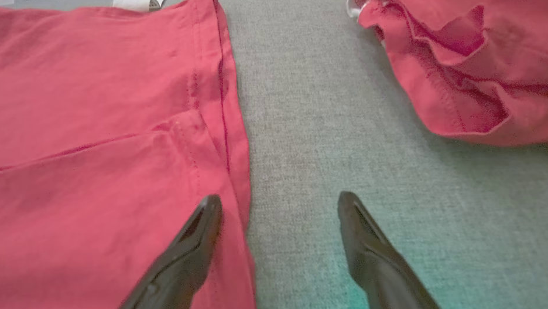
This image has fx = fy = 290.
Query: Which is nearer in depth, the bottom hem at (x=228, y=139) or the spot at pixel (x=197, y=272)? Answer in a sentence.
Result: Between the bottom hem at (x=228, y=139) and the spot at pixel (x=197, y=272), the one closer to the camera is the spot at pixel (x=197, y=272).
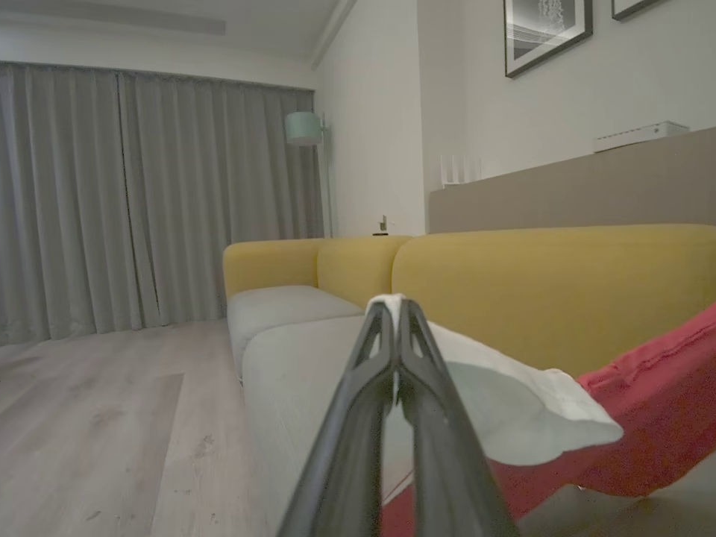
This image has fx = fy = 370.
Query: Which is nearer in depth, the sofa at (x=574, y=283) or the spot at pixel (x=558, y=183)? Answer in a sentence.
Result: Between the sofa at (x=574, y=283) and the spot at pixel (x=558, y=183), the one closer to the camera is the sofa at (x=574, y=283).
